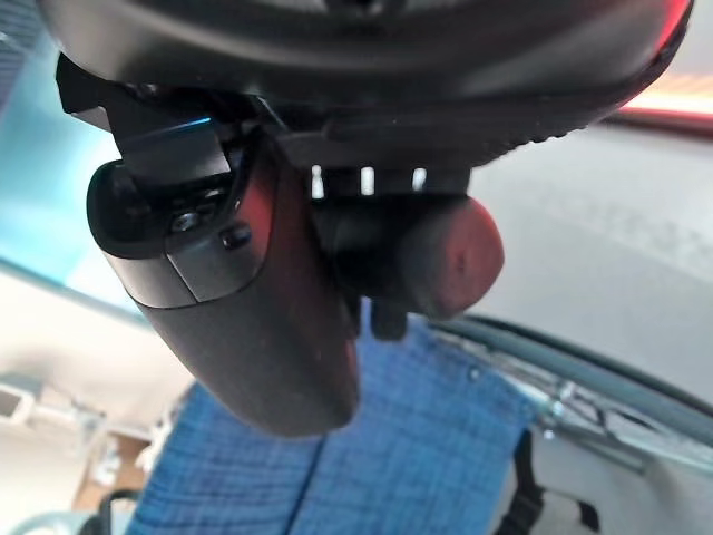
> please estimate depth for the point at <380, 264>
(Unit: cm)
8.6 cm.
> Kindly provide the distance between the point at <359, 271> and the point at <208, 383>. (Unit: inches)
1.8 in.
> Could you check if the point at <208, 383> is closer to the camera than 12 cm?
Yes.
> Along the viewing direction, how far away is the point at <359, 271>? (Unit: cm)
9.1 cm.
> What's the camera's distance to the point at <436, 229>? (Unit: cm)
8.1 cm.
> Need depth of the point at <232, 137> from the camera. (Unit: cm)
6.0 cm.
